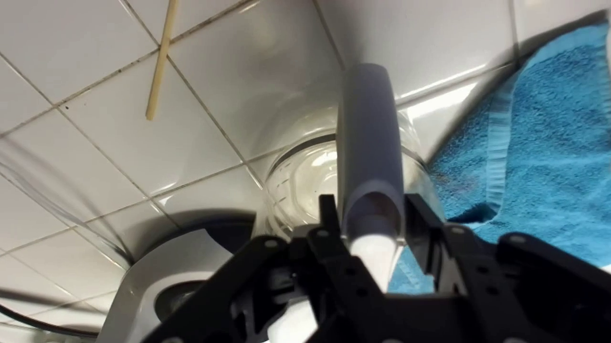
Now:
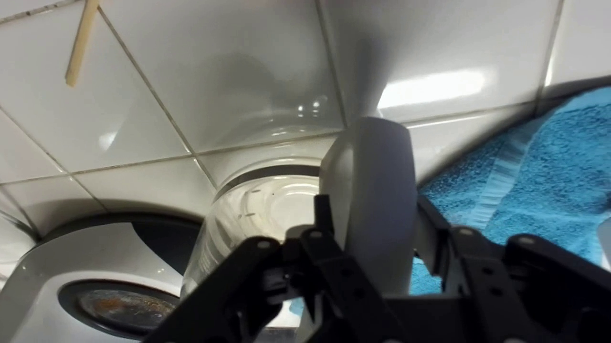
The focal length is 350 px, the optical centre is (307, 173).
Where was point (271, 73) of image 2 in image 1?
[294, 80]
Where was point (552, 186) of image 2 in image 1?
[553, 132]
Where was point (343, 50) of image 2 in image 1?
[345, 50]
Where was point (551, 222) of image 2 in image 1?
[566, 169]
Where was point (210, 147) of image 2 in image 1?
[256, 154]
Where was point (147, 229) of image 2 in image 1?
[215, 232]
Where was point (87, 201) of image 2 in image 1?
[165, 221]
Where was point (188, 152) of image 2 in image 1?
[240, 161]
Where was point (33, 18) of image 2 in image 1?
[123, 74]
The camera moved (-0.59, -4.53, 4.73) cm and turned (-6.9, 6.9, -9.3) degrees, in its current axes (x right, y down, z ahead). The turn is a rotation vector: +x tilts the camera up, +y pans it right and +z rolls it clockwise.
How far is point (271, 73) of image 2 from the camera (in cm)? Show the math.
Same point in image 1: (294, 80)
Lens distortion: small
Without the rotation = (294, 80) rotated by (6.9, -6.9, 9.3) degrees = (270, 28)
Disparity in y = 28 - 73 = -45 px
Pixels from centre = 28 - 173 = -145 px
Depth = (focal length * move down - pixels from centre * move ahead) / disparity = (350 * (-4.53) - (-145) * 4.73) / (-45) = (-1585.5 - (-685.85)) / (-45) = -899.65 / (-45) = 20.0 cm
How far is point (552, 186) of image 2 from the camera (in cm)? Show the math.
Same point in image 1: (553, 132)
Lens distortion: small
Without the rotation = (553, 132) rotated by (6.9, -6.9, 9.3) degrees = (504, 128)
Disparity in y = 128 - 186 = -58 px
Pixels from centre = 128 - 173 = -45 px
Depth = (focal length * move down - pixels from centre * move ahead) / disparity = (350 * (-4.53) - (-45) * 4.73) / (-58) = (-1585.5 - (-212.85)) / (-58) = -1372.65 / (-58) = 23.7 cm
